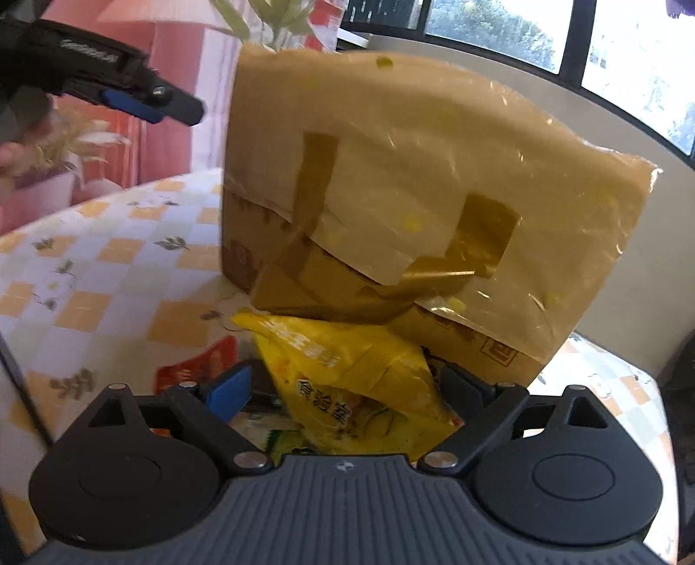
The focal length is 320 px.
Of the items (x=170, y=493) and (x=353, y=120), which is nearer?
(x=170, y=493)

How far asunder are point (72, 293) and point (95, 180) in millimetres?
312

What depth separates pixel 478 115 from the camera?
12.8cm

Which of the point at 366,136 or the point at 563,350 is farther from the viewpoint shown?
the point at 563,350

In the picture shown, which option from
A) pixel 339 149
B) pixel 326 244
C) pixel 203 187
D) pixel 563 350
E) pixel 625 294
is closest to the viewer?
pixel 339 149

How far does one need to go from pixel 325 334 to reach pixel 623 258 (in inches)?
59.40

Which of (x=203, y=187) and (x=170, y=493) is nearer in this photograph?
(x=170, y=493)

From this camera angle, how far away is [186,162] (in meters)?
0.578

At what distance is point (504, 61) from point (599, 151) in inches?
56.41

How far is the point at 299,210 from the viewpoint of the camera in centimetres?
21.8

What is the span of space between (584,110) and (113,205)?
1523mm

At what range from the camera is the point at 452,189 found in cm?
15.3

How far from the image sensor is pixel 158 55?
386 millimetres

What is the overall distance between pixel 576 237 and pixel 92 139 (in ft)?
2.102

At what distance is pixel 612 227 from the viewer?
4.34 inches

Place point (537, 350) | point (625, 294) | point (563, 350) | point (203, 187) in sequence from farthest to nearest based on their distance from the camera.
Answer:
1. point (625, 294)
2. point (203, 187)
3. point (563, 350)
4. point (537, 350)

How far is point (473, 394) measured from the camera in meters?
0.099

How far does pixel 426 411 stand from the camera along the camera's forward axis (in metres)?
0.120

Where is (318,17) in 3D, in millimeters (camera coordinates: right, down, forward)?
(-70, -663, 586)

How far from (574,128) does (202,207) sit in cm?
134.6

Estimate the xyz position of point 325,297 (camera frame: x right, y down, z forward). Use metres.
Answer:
(-0.015, 0.006, 0.216)

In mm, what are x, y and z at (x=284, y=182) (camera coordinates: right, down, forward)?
(-44, -75, 220)

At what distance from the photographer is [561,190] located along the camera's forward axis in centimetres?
11.9
